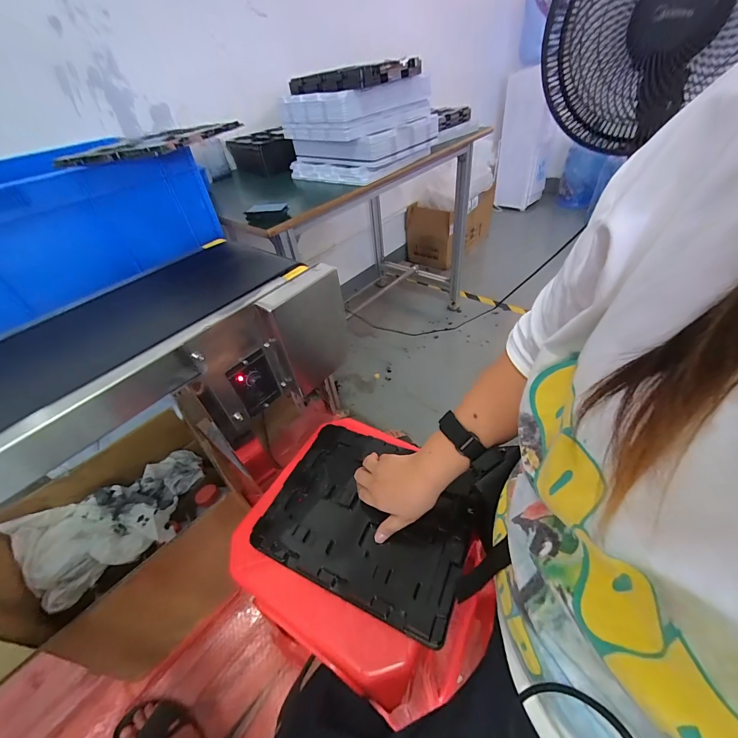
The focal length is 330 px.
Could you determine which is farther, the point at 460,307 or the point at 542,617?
the point at 460,307

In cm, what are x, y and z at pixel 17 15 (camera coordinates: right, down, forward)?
(-75.8, -76.3, 72.2)

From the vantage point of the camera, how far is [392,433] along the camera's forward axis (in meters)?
1.164

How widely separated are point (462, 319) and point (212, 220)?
48.80 inches

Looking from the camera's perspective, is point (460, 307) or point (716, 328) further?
point (460, 307)

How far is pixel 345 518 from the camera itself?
1.590 ft

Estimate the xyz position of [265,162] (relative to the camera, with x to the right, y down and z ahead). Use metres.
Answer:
(-0.316, -0.628, 1.018)

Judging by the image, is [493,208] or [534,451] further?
[493,208]

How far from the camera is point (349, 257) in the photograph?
70.37 inches

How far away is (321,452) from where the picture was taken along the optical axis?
564mm

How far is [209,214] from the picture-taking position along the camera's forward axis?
717mm

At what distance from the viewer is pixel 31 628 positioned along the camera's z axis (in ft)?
1.897

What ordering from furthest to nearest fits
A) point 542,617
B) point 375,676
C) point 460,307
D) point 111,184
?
point 460,307 → point 111,184 → point 375,676 → point 542,617

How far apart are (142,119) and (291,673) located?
1.412 meters

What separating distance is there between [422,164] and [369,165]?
248 mm

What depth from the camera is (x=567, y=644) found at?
8.93 inches

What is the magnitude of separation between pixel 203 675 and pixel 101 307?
83.2 centimetres

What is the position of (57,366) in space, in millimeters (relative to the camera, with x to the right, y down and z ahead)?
(-446, -4, 480)

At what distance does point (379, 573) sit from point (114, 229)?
0.715m

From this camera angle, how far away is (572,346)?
10.04 inches

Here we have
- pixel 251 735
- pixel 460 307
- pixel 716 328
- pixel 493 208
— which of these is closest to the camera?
pixel 716 328

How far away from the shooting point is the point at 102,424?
1.157 feet

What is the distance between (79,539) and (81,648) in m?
0.190
